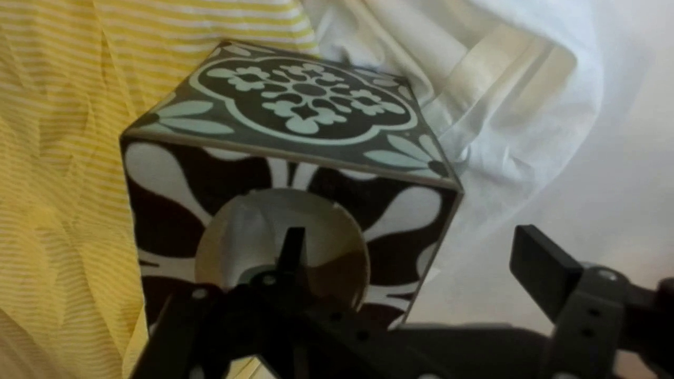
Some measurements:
Query: From the viewpoint of this shot, is the tissue box @ (295, 158) under 8 cm away? True or false?
Result: false
Query: Okay, point (411, 275) versus point (595, 49): which one's closer to the camera?
Result: point (411, 275)
Query: Of the two, point (228, 150) and point (56, 169), which one is farther back?
Result: point (56, 169)
Query: What distance is there between the tissue box @ (295, 158) and point (191, 222) in cm?
Result: approx. 4.3 cm
Query: Please report the distance between the lens and point (191, 222). Give it in cm.
Result: approx. 12.9 cm
Query: camera to point (477, 321) distance pls
Give it in cm.
Result: approx. 30.1 cm
Query: Camera-to-point (259, 257) range in cm?
Result: approx. 14.6 cm
Query: Roughly how far is point (228, 150) from point (259, 257) in the actual scene in cm?
Result: approx. 4.8 cm
